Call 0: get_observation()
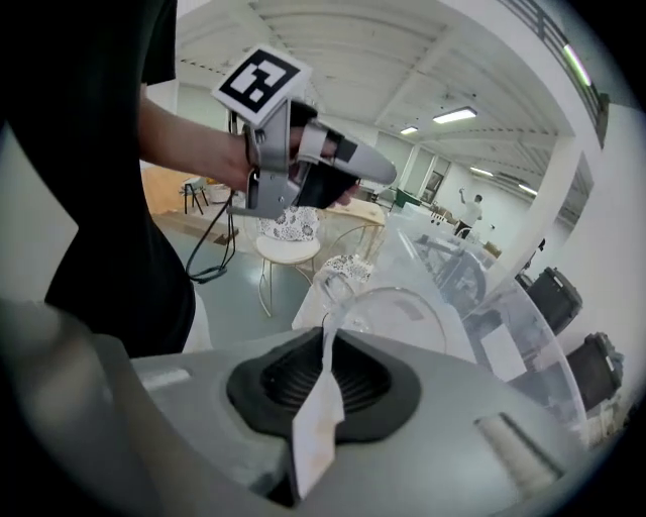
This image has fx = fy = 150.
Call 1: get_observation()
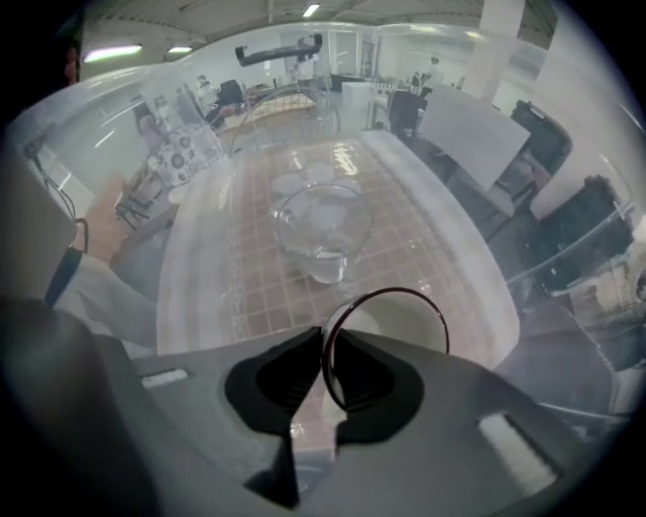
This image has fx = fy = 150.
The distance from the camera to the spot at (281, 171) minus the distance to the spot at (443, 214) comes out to 0.2 ft.
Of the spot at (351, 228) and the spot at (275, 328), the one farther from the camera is the spot at (351, 228).
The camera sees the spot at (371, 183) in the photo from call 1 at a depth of 0.9 ft.
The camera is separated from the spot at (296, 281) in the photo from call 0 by 4.5 ft.
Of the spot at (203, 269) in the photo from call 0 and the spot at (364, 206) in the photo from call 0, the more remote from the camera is the spot at (364, 206) in the photo from call 0.
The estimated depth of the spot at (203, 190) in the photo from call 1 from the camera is 1.0 ft.
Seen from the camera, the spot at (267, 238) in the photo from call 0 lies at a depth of 3.1 ft.
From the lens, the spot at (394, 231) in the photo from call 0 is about 1.2 ft away.
